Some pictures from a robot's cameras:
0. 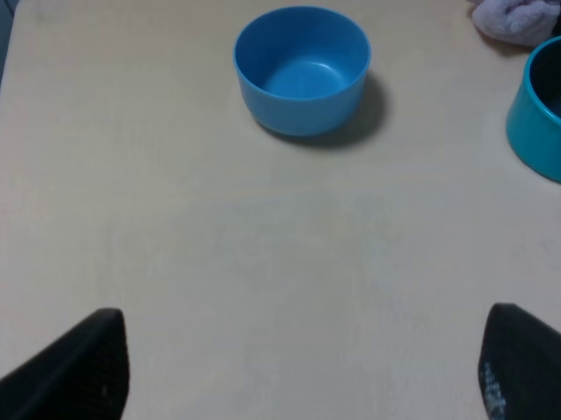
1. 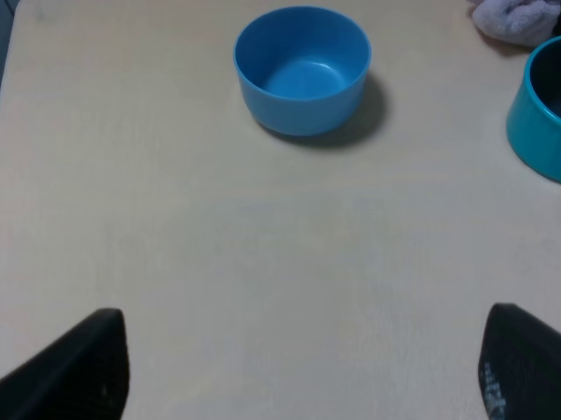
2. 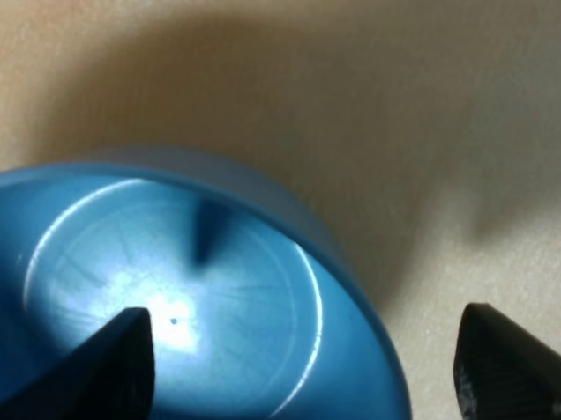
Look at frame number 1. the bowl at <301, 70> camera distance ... 493 mm
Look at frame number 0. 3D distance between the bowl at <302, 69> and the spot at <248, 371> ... 281 mm
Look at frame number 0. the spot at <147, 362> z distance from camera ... 345 mm
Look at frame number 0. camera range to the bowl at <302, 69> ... 494 mm
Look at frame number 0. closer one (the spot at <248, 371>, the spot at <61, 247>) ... the spot at <248, 371>
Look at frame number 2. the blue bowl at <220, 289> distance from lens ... 138 mm
